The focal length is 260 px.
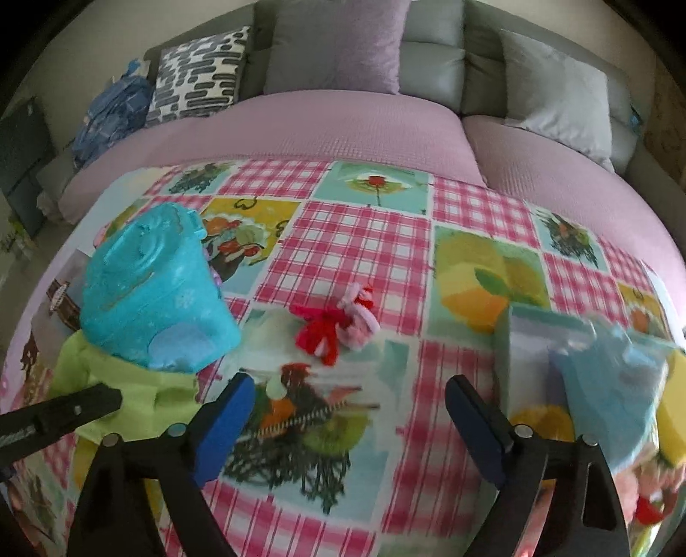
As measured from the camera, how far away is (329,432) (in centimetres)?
13.9

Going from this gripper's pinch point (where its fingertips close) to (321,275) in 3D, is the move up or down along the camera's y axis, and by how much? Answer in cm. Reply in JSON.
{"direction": "up", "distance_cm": 5.7}

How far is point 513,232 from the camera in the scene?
0.759ft

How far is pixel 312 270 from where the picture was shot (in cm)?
20.5

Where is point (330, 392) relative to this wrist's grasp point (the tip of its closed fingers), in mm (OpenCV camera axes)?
(-11, 18, 23)

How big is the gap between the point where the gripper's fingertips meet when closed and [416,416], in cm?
5.2

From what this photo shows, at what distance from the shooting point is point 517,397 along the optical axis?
0.14m

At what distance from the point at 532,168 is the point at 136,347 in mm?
583

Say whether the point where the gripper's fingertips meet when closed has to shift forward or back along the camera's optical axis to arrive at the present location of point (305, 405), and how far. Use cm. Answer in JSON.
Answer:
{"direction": "forward", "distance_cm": 1.9}

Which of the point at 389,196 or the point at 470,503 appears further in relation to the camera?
the point at 389,196

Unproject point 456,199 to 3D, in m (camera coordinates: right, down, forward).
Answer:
(0.120, -0.113, 0.256)

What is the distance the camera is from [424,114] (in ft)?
1.57

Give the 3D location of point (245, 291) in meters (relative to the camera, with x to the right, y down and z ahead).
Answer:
(-0.080, -0.009, 0.197)

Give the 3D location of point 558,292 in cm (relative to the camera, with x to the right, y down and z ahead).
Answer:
(19.8, -0.9, 18.9)

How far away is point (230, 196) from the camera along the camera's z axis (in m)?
0.27

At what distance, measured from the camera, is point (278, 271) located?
205 mm

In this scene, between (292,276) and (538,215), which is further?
(538,215)

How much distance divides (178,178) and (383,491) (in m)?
0.46

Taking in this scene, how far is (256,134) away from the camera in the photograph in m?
0.41

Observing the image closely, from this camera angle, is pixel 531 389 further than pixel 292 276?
No

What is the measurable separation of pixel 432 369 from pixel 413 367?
0.042ft

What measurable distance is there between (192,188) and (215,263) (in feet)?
0.56

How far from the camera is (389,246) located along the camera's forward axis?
219 mm

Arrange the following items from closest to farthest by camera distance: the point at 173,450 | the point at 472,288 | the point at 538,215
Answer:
1. the point at 173,450
2. the point at 472,288
3. the point at 538,215

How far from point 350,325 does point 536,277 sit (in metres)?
0.18

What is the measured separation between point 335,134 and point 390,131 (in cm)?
9.7

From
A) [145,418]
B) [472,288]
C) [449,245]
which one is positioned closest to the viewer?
[145,418]
